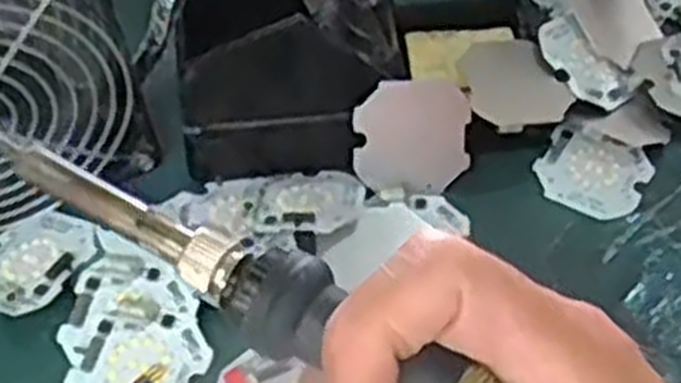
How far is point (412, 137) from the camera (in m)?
0.408
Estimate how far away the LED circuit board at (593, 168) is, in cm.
43.2
